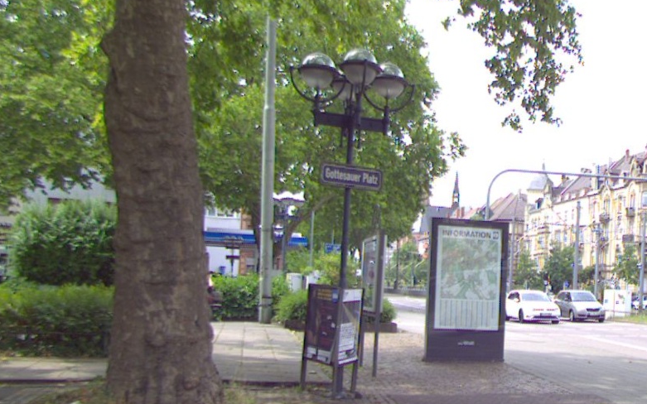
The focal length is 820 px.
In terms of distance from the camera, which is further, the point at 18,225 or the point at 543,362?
the point at 18,225

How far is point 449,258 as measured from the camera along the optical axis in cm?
1395

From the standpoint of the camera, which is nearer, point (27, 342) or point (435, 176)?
point (27, 342)

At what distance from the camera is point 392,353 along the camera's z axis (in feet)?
48.1

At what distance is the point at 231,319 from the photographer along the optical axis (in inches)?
912

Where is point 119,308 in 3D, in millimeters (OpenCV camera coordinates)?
(-1839, 966, 8108)

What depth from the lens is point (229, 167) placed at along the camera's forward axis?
47.2m

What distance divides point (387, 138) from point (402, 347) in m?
34.0

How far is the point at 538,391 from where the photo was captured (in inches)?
393

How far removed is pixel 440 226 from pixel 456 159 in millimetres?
42693

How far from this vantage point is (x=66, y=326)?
12404mm

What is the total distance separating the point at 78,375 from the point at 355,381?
10.9ft

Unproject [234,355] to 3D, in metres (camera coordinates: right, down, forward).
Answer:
(-1.32, 2.26, 12.93)

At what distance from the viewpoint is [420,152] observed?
55.1m

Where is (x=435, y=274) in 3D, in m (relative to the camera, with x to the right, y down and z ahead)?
(1.90, 1.16, 13.93)

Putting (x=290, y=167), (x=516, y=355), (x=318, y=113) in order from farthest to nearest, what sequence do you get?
(x=290, y=167)
(x=516, y=355)
(x=318, y=113)

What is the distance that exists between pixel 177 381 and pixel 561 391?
15.8 feet

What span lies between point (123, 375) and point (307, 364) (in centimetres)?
253

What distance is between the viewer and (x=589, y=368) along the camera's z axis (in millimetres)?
13034

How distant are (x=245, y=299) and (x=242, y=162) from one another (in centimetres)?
2045

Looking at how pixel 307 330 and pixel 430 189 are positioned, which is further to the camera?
pixel 430 189

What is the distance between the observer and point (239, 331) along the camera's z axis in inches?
738

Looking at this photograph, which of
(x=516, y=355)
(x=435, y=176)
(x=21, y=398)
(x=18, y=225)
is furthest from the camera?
(x=435, y=176)
